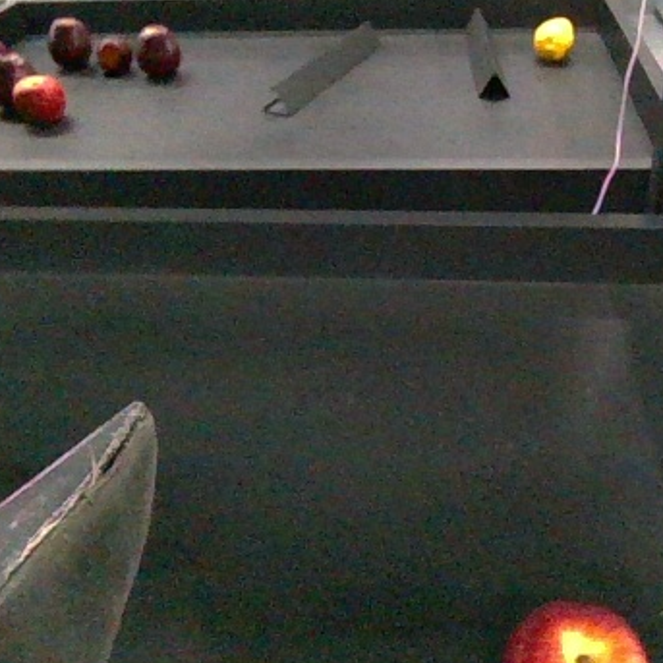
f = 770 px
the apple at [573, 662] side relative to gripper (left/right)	Right
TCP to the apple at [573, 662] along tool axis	177 mm
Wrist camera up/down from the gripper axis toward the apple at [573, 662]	Down
